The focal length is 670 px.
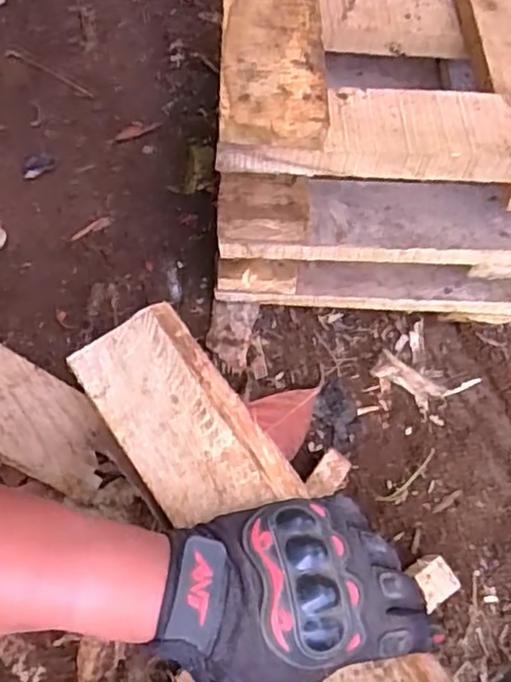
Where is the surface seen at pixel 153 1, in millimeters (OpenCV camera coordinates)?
(-99, -329, 665)

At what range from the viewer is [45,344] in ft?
1.694

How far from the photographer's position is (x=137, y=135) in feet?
1.965

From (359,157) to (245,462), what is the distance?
7.74 inches

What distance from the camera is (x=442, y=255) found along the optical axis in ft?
1.533

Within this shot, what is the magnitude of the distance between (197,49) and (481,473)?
461 millimetres

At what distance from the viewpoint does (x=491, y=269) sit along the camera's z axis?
0.482 meters

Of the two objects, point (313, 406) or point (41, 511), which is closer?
point (41, 511)

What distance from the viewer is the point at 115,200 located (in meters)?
0.575

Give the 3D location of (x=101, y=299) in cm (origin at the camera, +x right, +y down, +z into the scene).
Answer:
(-12.3, -3.3, 53.6)

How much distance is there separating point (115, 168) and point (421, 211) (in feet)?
0.874

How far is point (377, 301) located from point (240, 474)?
0.197m

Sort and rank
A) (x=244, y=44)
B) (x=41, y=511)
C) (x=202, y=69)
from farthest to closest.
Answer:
1. (x=202, y=69)
2. (x=244, y=44)
3. (x=41, y=511)

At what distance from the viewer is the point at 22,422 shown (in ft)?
1.597

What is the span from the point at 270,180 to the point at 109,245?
16.5 centimetres

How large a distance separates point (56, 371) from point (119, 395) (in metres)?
0.103

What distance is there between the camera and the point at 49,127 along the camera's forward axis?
581 millimetres

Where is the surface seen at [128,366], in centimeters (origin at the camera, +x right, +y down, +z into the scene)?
(-8.3, 1.7, 43.6)

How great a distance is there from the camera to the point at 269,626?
1.092 feet

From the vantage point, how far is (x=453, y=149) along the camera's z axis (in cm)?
39.7

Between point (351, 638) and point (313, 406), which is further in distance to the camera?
point (313, 406)

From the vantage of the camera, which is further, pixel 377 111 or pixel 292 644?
pixel 377 111

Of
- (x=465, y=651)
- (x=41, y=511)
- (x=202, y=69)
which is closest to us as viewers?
(x=41, y=511)
